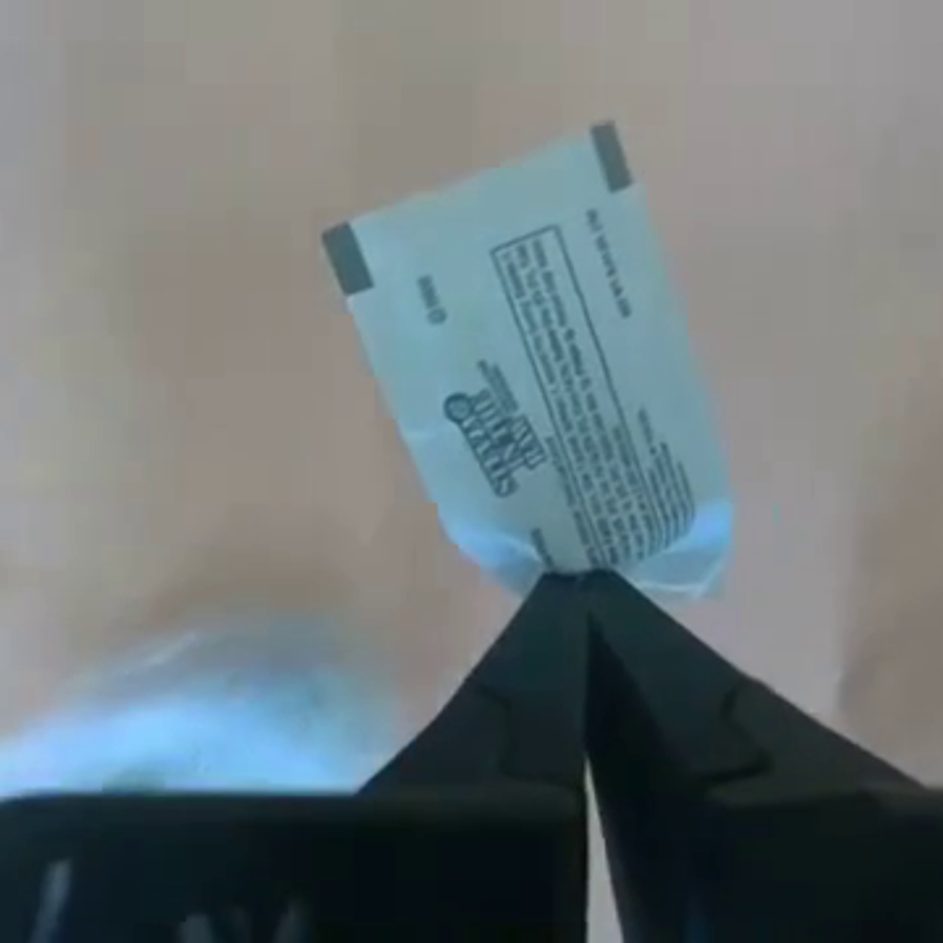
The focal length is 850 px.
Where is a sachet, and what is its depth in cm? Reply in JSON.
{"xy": [540, 354], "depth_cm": 9.9}
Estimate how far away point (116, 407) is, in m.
0.161
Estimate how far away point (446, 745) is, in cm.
6.1
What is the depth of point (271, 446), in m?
0.164
